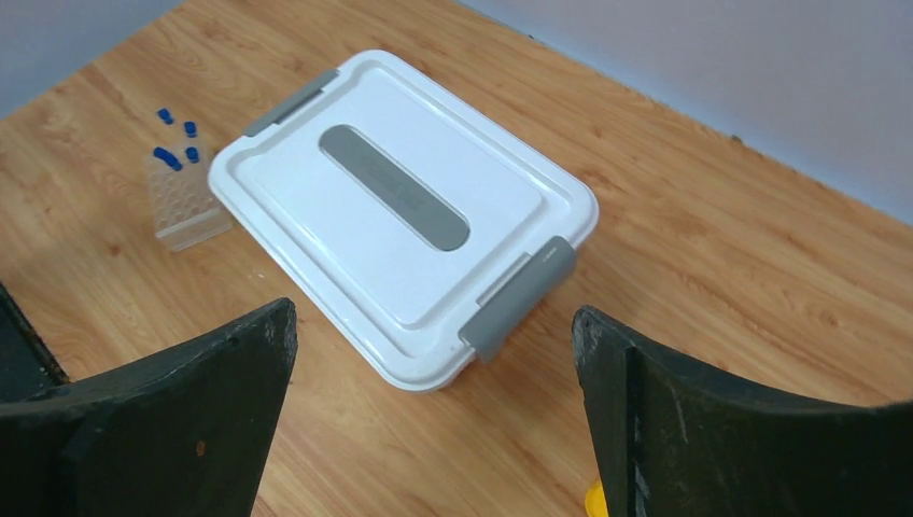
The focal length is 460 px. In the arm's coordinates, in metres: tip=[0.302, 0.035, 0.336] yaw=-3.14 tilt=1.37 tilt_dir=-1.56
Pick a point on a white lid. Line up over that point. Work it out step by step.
White lid: pixel (417, 218)
Where the gripper would land: (460, 437)
Gap right in the picture ≈ -0.029 m
Gap up in the picture ≈ 0.142 m
Picture right, in the arm's axes = (cos(yaw), sin(yaw)) = (cos(-3.14), sin(-3.14)) = (-1.000, -0.002)
Picture up, in the arm's axes = (-sin(yaw), cos(yaw)) = (0.002, -1.000)
Move = gap right × picture right + gap up × picture up = -0.029 × (-1.000, -0.002) + 0.142 × (0.002, -1.000) = (0.029, -0.142) m
Target = tip + move = (0.302, 0.035) + (0.029, -0.142) = (0.331, -0.107) m
Length of the move = √(0.029² + (-0.142)²) = 0.145 m
Lined up before the move (within 0.02 m)? 0.145 ≥ 0.02, so no
